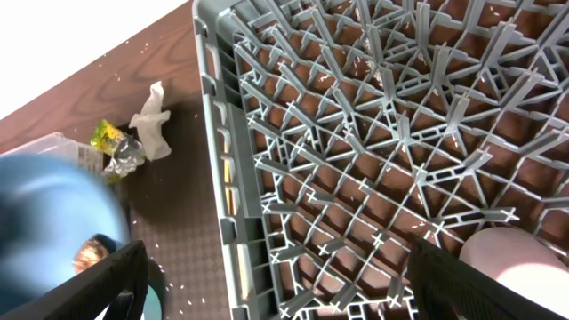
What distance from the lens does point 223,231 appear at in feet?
1.06

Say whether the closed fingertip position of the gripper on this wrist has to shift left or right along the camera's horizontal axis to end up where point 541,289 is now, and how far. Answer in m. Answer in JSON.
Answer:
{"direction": "right", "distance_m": 0.182}

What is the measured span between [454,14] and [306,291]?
1.249ft

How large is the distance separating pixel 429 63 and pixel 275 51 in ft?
0.71

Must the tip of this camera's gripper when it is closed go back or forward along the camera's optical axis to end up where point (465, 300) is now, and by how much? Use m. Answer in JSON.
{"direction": "back", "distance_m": 0.020}

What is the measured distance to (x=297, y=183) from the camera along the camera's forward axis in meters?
0.40

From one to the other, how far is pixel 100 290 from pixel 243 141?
0.34 meters

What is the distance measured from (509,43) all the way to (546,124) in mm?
98

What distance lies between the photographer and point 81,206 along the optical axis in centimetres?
34.0

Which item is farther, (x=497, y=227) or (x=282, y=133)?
(x=282, y=133)

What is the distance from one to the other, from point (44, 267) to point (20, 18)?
1.549 ft

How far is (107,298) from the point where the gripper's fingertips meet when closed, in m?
0.05

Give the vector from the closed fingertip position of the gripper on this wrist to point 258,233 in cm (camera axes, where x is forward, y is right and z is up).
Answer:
(28.8, -3.1, -6.4)

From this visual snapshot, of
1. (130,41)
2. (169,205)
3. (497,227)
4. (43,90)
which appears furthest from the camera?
(43,90)

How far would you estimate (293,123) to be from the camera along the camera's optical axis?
16.11 inches

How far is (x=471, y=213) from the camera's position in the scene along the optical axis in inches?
11.89

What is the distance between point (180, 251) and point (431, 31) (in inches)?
18.63

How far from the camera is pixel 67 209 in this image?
0.34 m

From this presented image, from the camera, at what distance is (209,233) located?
44.4 centimetres

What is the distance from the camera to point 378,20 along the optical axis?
0.38 metres

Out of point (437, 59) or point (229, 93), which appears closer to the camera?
point (437, 59)

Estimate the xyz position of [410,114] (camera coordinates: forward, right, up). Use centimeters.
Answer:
(34.7, 15.5, 5.3)

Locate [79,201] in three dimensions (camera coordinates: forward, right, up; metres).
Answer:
(0.337, -0.238, -0.050)

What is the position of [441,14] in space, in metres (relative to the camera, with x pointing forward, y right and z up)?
(0.341, 0.191, 0.172)

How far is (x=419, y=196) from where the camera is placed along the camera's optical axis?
1.077 feet

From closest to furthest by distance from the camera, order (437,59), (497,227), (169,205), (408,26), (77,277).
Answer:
1. (77,277)
2. (497,227)
3. (437,59)
4. (408,26)
5. (169,205)

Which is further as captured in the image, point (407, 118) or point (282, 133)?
point (282, 133)
